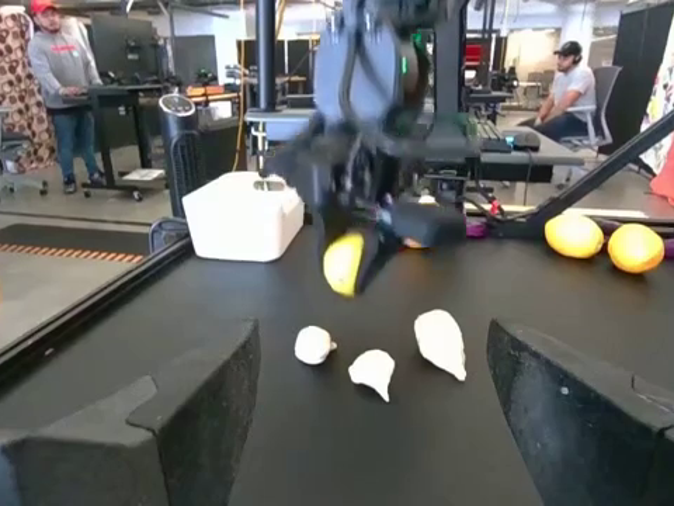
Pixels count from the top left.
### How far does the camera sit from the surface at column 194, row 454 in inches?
Roughly 2.7 inches.

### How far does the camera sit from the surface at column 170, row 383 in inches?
Roughly 2.8 inches.

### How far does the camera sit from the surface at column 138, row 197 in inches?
Roughly 154.8 inches.

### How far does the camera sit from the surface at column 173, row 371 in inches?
Roughly 3.0 inches.

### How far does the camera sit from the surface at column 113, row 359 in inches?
Roughly 16.4 inches.

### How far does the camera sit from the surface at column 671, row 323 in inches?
Roughly 18.2 inches.

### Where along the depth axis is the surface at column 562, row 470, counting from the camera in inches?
3.1 inches.

